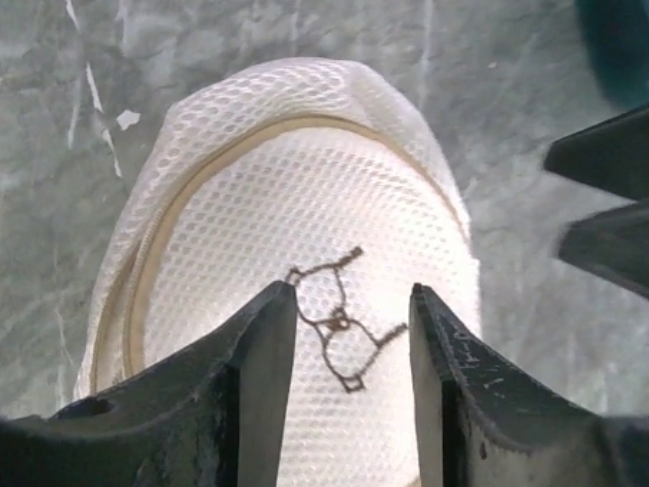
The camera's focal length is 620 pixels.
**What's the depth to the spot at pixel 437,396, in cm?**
9.3 centimeters

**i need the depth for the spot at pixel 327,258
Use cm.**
24.9 centimeters

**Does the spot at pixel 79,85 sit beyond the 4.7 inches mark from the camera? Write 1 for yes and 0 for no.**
1

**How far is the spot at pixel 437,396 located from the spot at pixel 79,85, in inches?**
7.3 inches

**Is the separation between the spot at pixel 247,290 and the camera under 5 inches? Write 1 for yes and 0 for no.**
0

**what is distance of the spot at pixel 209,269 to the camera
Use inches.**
8.9 inches

